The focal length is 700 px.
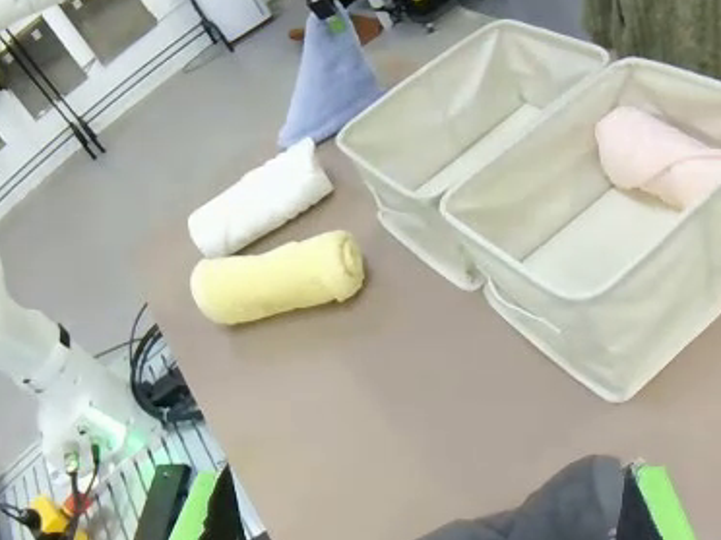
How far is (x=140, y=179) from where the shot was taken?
138.57 inches

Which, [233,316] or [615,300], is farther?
[233,316]

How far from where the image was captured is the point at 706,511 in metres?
0.491

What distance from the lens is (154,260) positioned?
3.712 feet

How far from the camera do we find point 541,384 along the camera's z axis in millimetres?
647

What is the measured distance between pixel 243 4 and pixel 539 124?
3906 millimetres

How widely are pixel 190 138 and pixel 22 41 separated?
56.20 inches

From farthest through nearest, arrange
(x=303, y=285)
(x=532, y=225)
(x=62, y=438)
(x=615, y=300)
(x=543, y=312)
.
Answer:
(x=62, y=438)
(x=303, y=285)
(x=532, y=225)
(x=543, y=312)
(x=615, y=300)

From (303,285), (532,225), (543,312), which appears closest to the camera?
(543,312)

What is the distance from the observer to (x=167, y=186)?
10.845 ft

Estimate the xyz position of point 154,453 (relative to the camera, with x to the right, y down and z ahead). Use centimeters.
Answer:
(-32.3, 28.2, 103.7)

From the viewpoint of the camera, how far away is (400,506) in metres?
0.629

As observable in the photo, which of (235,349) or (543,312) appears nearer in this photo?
(543,312)

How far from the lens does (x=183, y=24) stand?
429.8 centimetres

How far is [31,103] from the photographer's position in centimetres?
402.3

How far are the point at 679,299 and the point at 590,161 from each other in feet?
0.756

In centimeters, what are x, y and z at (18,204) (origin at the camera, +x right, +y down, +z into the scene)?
(-223.8, -43.9, 422.5)

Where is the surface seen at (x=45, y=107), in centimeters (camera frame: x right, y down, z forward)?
(-199.8, -102.9, 407.8)

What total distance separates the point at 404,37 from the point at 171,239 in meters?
2.440

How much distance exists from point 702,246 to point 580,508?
0.241 m

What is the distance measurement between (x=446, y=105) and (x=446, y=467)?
472 mm

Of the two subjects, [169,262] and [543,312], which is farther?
[169,262]

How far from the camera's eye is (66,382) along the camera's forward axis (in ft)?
3.307
